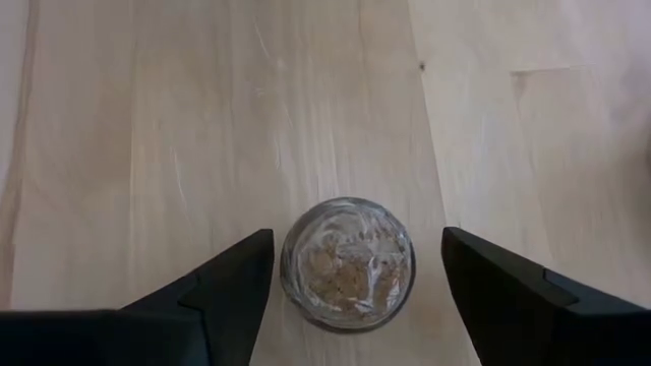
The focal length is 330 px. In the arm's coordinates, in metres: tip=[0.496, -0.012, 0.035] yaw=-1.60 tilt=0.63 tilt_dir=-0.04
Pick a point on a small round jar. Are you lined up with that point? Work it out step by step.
Small round jar: pixel (346, 263)
Going straight down, the gripper lands at: (359, 240)
Error right in the picture ~ -0.006 m
Error up in the picture ~ -0.008 m
Picture right, in the arm's axes = (cos(yaw), sin(yaw)) = (cos(-1.60), sin(-1.60)) = (-0.029, -1.000)
Picture up, in the arm's axes = (-sin(yaw), cos(yaw)) = (1.000, -0.029)
Move = error right * picture right + error up * picture up = -0.006 * (-0.029, -1.000) + (-0.008) * (1.000, -0.029) = (-0.008, 0.006) m
Goal = tip + move = (0.496, -0.012) + (-0.008, 0.006) = (0.488, -0.006) m
Length of the move = sqrt((-0.008)**2 + 0.006**2) = 0.010 m
Lined up (within 0.02 m)? 0.010 < 0.02, so yes
